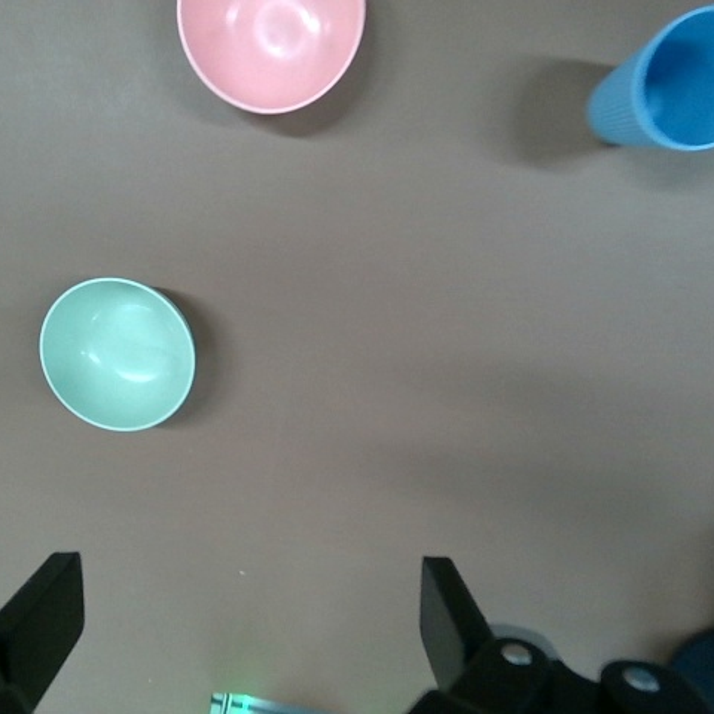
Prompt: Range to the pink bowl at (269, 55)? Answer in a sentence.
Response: The distance from the camera to the pink bowl at (269, 55) is 46.3 cm.

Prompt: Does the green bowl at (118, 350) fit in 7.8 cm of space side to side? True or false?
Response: False.

